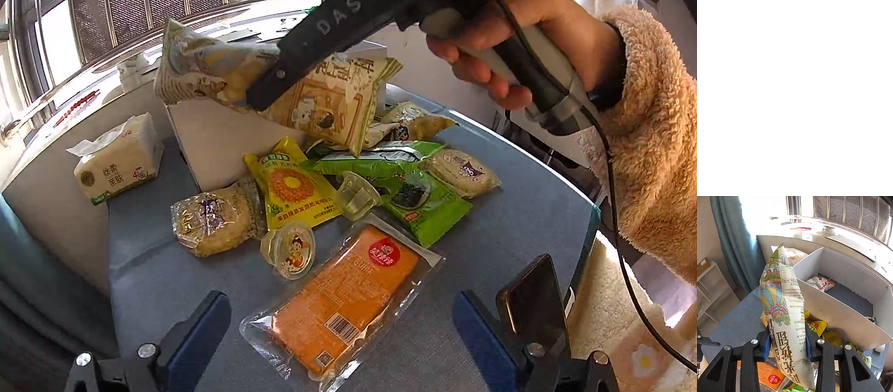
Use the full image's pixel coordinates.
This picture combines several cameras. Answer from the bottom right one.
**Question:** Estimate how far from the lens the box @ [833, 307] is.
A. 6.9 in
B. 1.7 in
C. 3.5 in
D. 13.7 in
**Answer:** A

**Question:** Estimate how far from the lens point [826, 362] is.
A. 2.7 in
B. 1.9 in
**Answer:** B

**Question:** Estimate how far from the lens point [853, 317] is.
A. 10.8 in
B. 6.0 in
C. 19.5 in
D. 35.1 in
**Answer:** B

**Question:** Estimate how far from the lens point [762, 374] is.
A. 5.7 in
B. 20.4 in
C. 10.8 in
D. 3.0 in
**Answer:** A

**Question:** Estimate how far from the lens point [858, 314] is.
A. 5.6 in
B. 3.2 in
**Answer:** A

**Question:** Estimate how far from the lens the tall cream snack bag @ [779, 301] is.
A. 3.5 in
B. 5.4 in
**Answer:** A

